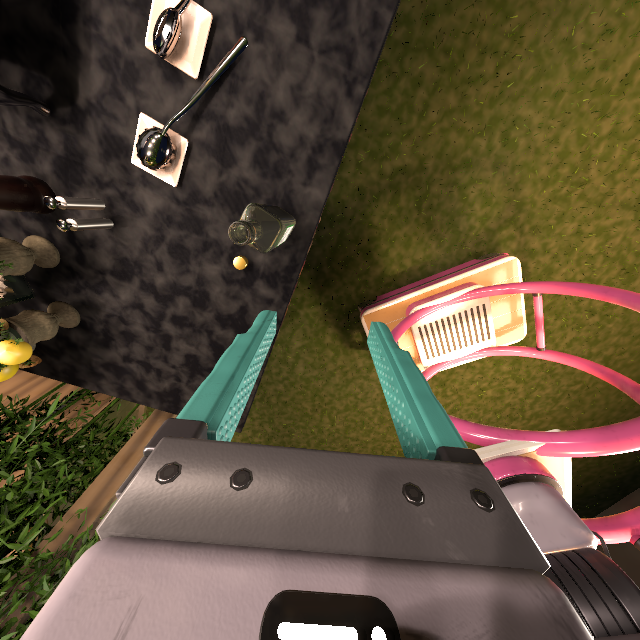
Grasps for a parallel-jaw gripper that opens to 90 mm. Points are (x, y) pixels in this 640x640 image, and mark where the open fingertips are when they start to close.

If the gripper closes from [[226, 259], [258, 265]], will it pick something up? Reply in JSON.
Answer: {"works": true}

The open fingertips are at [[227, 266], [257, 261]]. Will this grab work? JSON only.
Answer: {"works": true}

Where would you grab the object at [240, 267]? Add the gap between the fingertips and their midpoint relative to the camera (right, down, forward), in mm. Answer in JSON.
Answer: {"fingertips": [[235, 251], [248, 271]], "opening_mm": 53, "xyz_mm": [-188, -141, 579]}

